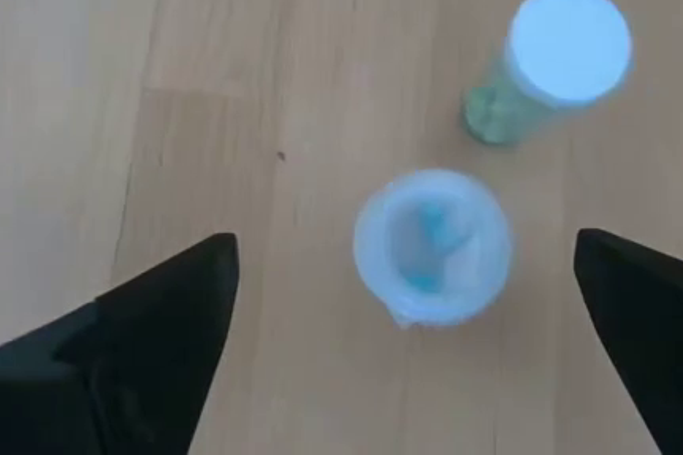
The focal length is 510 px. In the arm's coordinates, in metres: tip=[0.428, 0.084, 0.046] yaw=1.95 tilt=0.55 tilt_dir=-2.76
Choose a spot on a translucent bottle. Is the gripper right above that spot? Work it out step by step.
Translucent bottle: at (560, 67)
Where the gripper would land: (419, 254)
Offset right in the image ~ 0.029 m
Offset up in the image ~ 0.039 m
Image right, in the arm's axes = (cos(yaw), sin(yaw)) = (cos(1.95), sin(1.95)) = (-0.370, 0.929)
Image up, in the arm's axes = (-sin(yaw), cos(yaw)) = (-0.929, -0.370)
Move = offset right * image right + offset up * image up = 0.029 * (-0.370, 0.929) + 0.039 * (-0.929, -0.370) = (-0.047, 0.013) m
Goal = tip + move = (0.428, 0.084) + (-0.047, 0.013) = (0.381, 0.097) m
Distance to move = sqrt((-0.047)**2 + 0.013**2) = 0.049 m
Lined up (within 0.02 m)? 0.049 >= 0.02, so no
